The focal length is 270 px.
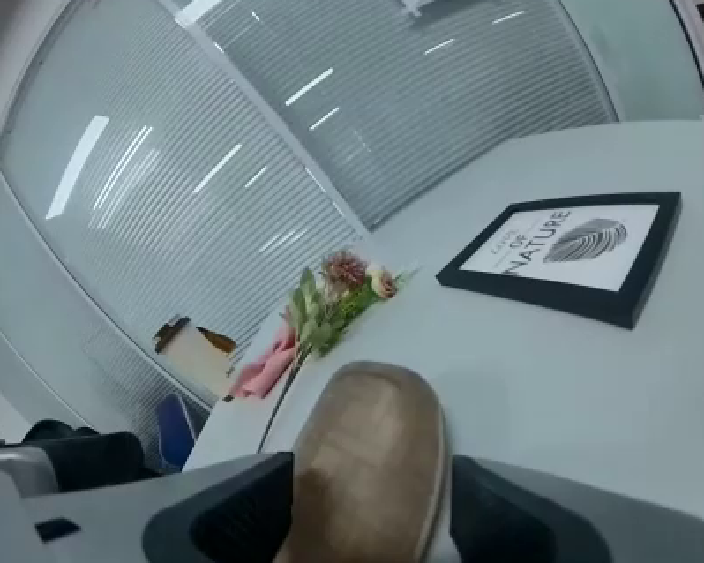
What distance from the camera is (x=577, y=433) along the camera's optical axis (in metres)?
0.087

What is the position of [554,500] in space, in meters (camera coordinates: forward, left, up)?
(0.038, -0.046, -0.048)

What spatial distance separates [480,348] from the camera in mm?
177

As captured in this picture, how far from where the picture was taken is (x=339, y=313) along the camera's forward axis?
14.45 inches

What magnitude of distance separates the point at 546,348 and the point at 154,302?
4.073 ft

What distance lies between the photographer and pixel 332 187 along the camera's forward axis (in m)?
0.812

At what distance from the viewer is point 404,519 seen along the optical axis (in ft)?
0.242

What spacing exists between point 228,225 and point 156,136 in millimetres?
405

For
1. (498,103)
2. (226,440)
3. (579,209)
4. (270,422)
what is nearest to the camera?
(579,209)

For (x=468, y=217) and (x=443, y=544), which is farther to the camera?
(x=468, y=217)

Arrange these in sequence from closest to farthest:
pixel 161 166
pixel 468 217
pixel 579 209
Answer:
pixel 579 209 < pixel 468 217 < pixel 161 166

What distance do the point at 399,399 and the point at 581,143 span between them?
0.536 metres

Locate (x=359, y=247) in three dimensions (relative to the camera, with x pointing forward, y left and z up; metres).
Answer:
(0.786, -0.020, 0.099)

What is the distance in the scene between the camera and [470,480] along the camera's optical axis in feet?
0.196

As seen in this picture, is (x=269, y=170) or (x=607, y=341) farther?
(x=269, y=170)

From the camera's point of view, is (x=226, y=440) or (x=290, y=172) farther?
(x=290, y=172)

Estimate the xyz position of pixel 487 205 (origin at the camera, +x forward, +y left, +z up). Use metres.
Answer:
(0.397, -0.214, 0.127)

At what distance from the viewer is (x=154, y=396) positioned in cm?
114.0

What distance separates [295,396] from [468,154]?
85.3cm

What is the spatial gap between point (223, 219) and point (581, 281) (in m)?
0.948

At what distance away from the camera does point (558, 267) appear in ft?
0.583

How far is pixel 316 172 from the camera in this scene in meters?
0.798

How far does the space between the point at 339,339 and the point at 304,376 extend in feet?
0.228
